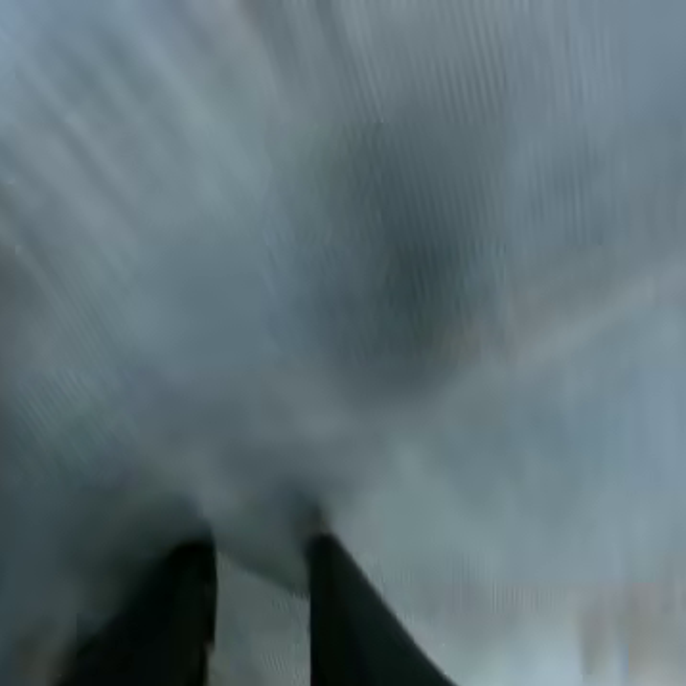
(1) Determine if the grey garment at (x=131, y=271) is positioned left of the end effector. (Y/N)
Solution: Y
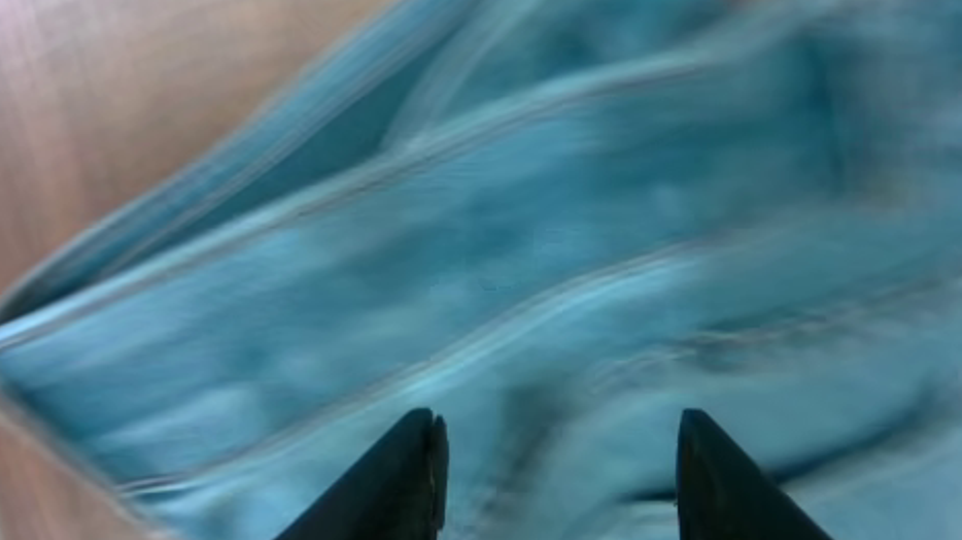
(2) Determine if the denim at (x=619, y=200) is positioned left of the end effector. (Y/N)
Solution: N
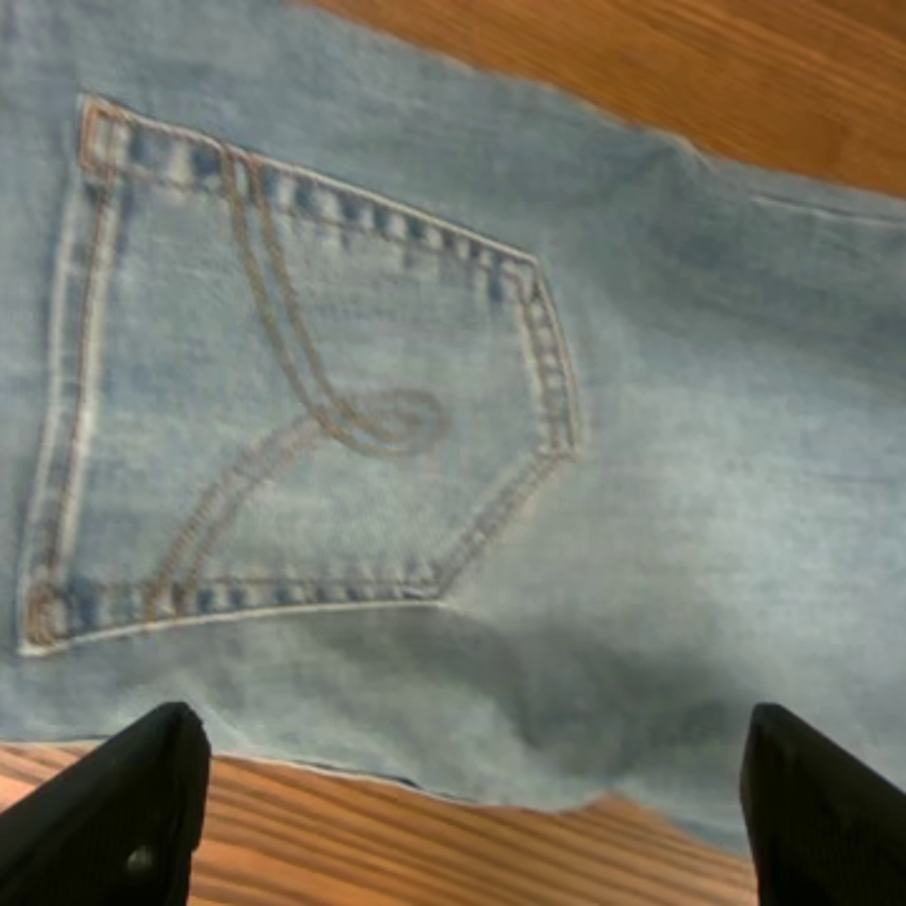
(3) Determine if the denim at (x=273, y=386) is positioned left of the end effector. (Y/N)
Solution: Y
